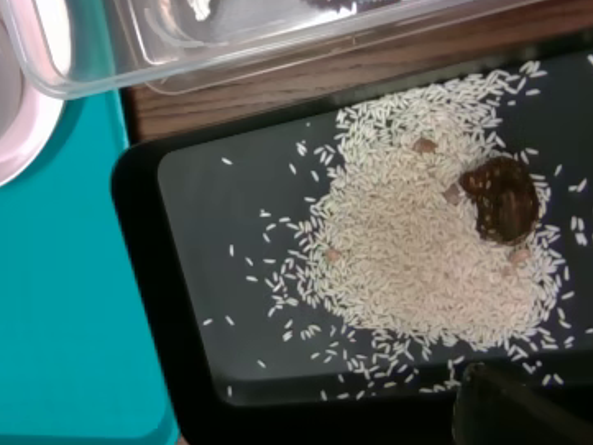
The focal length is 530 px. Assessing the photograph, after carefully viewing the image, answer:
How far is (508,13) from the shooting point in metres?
0.266

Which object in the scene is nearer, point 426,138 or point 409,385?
point 426,138

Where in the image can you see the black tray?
(197, 380)

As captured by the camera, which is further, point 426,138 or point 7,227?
point 7,227

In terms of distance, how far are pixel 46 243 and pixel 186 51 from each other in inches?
6.18

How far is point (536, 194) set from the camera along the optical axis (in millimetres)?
272

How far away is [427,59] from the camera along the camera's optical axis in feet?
0.904

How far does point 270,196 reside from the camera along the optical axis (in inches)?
11.90

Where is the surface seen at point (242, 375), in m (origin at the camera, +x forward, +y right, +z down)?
(0.334, -0.035, 0.094)

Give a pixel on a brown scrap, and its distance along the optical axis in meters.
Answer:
[501,197], 0.264 meters

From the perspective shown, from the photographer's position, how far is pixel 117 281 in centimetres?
33.0

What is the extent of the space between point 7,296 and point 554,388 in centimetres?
33.6

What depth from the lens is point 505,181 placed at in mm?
266

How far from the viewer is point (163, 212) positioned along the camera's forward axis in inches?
12.27

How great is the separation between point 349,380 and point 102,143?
203mm

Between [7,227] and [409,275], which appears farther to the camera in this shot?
[7,227]

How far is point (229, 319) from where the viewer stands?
1.067ft

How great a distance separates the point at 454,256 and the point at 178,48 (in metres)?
0.184

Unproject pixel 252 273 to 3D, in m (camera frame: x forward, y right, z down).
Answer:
(0.315, -0.027, 0.030)
